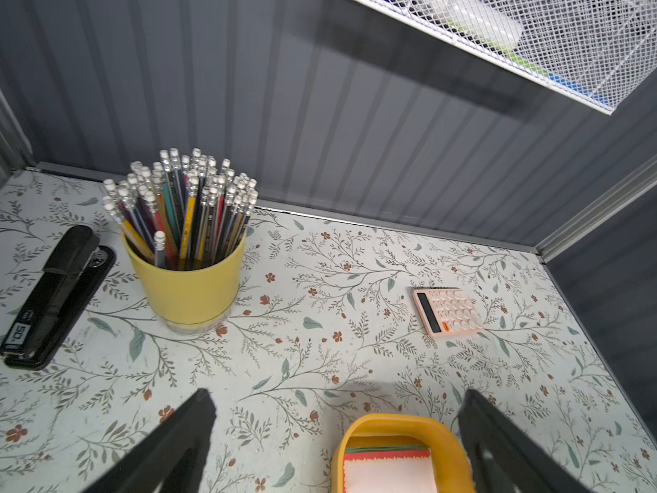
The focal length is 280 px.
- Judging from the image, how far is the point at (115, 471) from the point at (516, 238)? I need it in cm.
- Somewhere around 90.7 cm.
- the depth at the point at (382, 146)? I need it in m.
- Around 0.507 m.
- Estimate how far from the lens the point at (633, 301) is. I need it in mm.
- I'd say 595 mm.
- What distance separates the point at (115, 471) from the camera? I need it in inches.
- Roughly 2.5 in from the viewpoint.
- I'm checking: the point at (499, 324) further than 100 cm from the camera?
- No
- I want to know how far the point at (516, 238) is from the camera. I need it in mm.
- About 760 mm from the camera.
